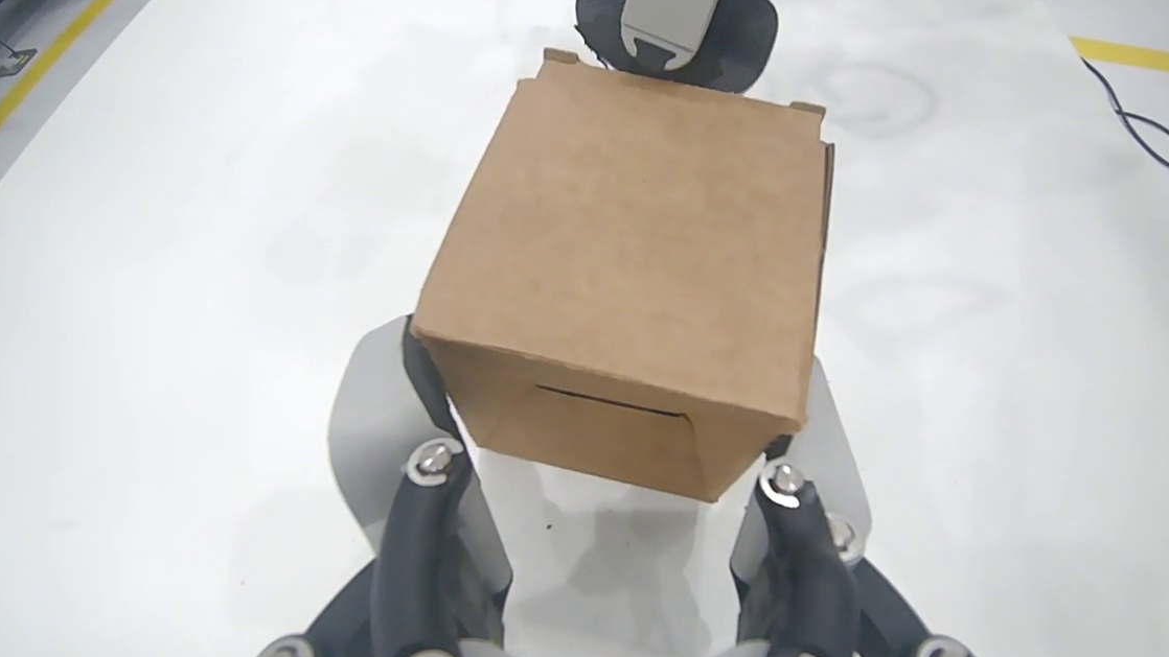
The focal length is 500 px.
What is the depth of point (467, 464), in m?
0.088
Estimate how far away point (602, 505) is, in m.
0.162
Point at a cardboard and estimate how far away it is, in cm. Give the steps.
Location: (615, 313)
Opposite edges: (445, 235), (816, 315)
Span in pixels = sqrt((816 - 445)^2 + (315 - 235)^2) = 380 px
True span ≈ 7.5 cm
Depth = focal length * true span / span in pixels = 500 * 7.5 / 380 = 9.9 cm
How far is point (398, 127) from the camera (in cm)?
24.0
